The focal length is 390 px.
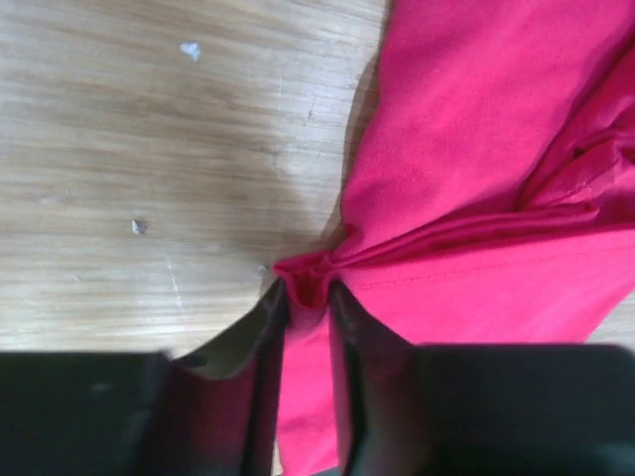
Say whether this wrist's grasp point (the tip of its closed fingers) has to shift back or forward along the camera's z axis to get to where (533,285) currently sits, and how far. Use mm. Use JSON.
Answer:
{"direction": "forward", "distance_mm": 26}

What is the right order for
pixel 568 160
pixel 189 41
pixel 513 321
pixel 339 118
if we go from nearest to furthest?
pixel 189 41
pixel 339 118
pixel 568 160
pixel 513 321

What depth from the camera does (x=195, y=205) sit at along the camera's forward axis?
0.12 m

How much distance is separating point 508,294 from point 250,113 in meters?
0.14

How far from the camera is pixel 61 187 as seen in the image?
10.4cm

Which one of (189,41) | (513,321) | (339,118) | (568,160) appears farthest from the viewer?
(513,321)

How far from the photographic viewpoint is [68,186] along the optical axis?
0.10 meters

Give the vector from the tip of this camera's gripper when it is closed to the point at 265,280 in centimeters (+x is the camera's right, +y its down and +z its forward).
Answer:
(-1.7, -0.3, 0.0)

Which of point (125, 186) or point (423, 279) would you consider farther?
point (423, 279)

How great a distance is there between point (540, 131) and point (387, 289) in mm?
79

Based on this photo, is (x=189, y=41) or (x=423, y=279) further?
(x=423, y=279)

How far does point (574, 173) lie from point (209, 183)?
0.13 m

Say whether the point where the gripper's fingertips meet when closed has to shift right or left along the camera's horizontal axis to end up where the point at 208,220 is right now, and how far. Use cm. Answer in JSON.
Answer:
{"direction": "left", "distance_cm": 3.2}

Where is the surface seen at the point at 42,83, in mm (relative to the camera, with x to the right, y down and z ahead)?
(-63, -36, 88)

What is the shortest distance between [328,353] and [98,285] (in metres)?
0.09

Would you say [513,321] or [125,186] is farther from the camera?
[513,321]

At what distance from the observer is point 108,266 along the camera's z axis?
12.4 centimetres

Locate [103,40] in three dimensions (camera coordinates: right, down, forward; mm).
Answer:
(-48, -45, 87)

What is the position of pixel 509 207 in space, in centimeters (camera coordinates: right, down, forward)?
(7.5, -1.3, 15.2)

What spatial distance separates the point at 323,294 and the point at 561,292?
0.405ft

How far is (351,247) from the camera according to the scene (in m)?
0.14

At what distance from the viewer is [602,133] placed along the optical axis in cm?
13.4

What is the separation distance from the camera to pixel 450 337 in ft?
0.62

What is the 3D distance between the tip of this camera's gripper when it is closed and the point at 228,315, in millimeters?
35

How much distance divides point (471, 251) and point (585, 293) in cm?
8.8

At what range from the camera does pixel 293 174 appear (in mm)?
124

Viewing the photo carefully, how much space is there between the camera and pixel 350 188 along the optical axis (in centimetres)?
13.0
